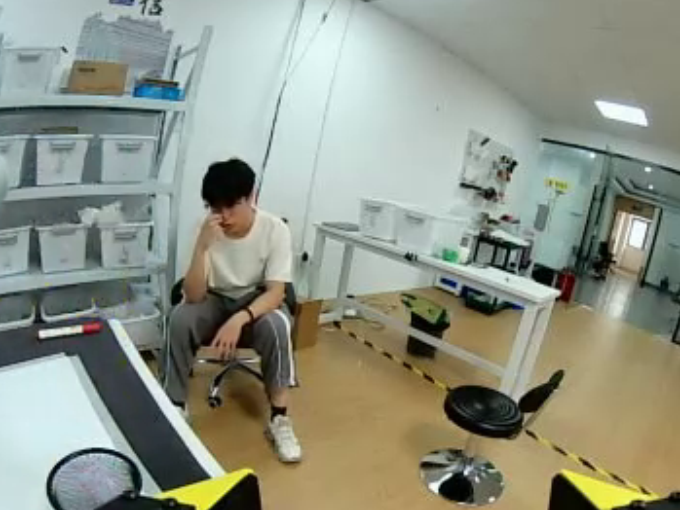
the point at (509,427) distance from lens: 127.6 cm
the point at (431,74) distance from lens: 390.8 cm
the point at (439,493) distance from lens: 140.6 cm
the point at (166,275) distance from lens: 205.0 cm
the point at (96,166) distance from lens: 180.6 cm
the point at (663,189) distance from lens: 464.4 cm
